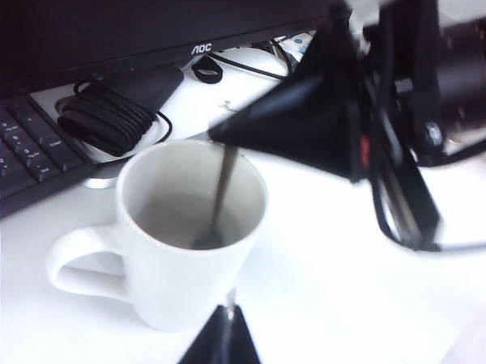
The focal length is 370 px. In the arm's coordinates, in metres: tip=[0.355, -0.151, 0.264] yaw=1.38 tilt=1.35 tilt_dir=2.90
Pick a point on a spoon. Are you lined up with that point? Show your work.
Spoon: pixel (219, 196)
Going straight down, the gripper lands: below the image
Offset right in the image ≈ -0.003 m
Offset up in the image ≈ 0.122 m
Image right, in the arm's axes = (cos(yaw), sin(yaw)) = (cos(1.38), sin(1.38)) = (0.190, 0.982)
Image up, in the arm's axes = (-sin(yaw), cos(yaw)) = (-0.982, 0.190)
Move = offset right * image right + offset up * image up = -0.003 * (0.190, 0.982) + 0.122 * (-0.982, 0.190) = (-0.120, 0.020) m
New position = tip + move = (0.355, -0.151) + (-0.120, 0.020) = (0.235, -0.131) m
Length of the move = sqrt((-0.120)^2 + 0.020^2) = 0.122 m
Lined up (within 0.02 m)? 0.122 >= 0.02, so no
